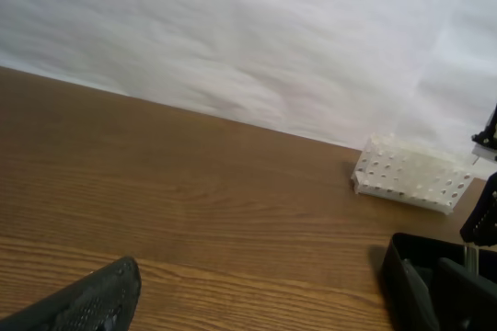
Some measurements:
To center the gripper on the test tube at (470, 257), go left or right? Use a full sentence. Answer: The side of the gripper that the test tube at (470, 257) is on is the right.
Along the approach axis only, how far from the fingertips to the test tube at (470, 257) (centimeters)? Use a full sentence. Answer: Along where the gripper points, the separation between its tips and the test tube at (470, 257) is 20.7 centimeters.
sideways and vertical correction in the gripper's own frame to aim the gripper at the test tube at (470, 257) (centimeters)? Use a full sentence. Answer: The in-plane displacement from the gripper axis to the test tube at (470, 257) amounts to 20.9 centimeters right and 17.8 centimeters down.
